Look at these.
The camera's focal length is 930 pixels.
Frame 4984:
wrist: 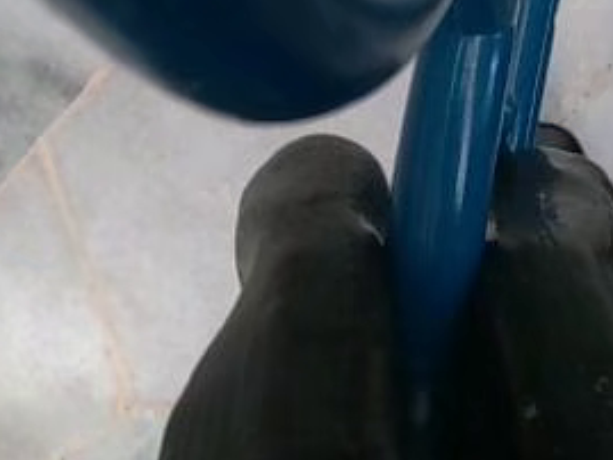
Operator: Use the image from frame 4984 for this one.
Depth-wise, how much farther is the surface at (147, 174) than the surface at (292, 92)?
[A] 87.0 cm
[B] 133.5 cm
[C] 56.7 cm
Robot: [C] 56.7 cm
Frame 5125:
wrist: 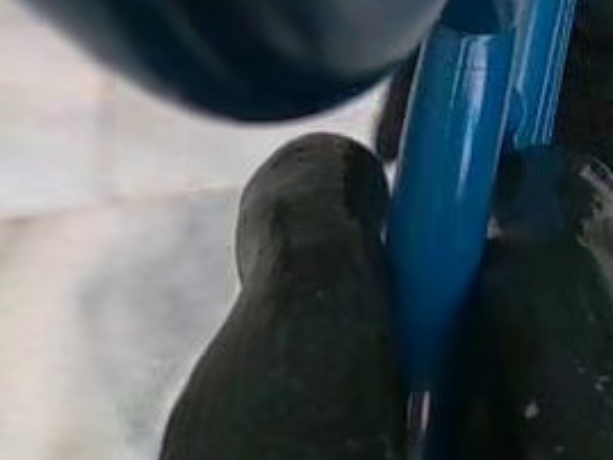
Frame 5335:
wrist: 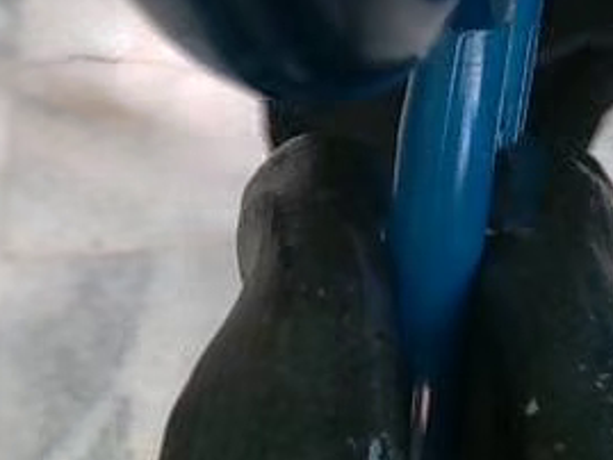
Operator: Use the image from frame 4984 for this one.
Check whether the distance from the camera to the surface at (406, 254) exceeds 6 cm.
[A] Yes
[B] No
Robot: [A] Yes
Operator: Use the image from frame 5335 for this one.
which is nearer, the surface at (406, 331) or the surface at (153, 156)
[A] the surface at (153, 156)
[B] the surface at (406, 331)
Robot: [B] the surface at (406, 331)
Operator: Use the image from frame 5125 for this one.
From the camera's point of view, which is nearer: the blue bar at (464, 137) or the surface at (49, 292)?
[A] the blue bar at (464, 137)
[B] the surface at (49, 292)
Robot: [A] the blue bar at (464, 137)
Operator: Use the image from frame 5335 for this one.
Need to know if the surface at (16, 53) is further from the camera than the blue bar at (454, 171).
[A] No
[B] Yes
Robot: [B] Yes
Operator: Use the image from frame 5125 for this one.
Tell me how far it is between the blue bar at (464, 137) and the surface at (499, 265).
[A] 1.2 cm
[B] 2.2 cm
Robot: [A] 1.2 cm
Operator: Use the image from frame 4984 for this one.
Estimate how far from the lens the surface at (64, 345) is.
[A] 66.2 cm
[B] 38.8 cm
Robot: [A] 66.2 cm
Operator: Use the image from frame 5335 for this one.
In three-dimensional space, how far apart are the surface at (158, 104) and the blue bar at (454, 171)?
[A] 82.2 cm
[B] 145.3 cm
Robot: [A] 82.2 cm
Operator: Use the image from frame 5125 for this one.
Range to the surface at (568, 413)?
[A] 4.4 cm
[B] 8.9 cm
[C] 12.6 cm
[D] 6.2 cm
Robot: [D] 6.2 cm
